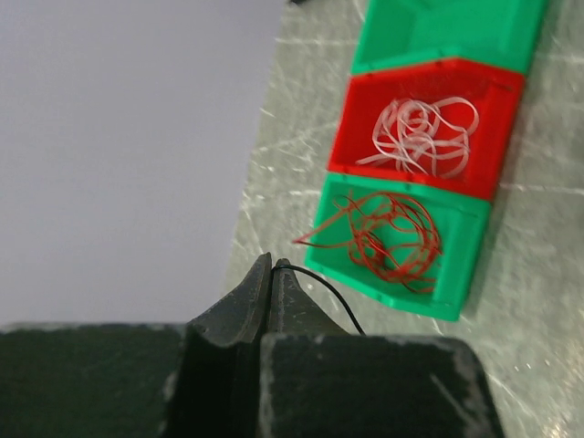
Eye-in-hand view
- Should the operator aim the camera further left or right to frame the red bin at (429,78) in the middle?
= right
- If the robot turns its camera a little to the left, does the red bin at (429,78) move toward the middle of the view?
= no
